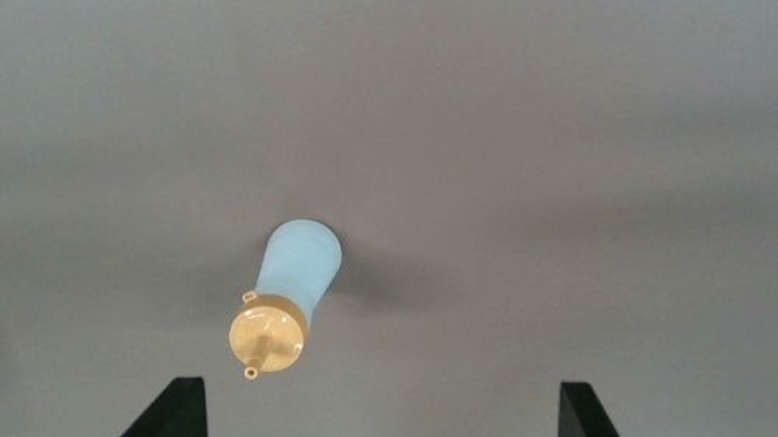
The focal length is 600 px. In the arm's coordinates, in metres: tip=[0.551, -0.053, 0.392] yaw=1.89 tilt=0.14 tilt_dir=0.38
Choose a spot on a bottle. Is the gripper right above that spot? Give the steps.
Bottle: pixel (291, 297)
Going straight down, the gripper lands at: (407, 131)
Gap right in the picture ≈ -0.085 m
Gap up in the picture ≈ -0.100 m
Picture right, in the arm's axes = (cos(yaw), sin(yaw)) = (cos(1.89), sin(1.89)) = (-0.314, 0.949)
Picture up, in the arm's axes = (-sin(yaw), cos(yaw)) = (-0.949, -0.314)
Move = gap right × picture right + gap up × picture up = -0.085 × (-0.314, 0.949) + (-0.100) × (-0.949, -0.314) = (0.122, -0.049) m
Target = tip + move = (0.551, -0.053) + (0.122, -0.049) = (0.673, -0.102) m
Distance to move = √(0.122² + (-0.049)²) = 0.131 m
Lined up (within 0.02 m)? 0.131 ≥ 0.02, so no
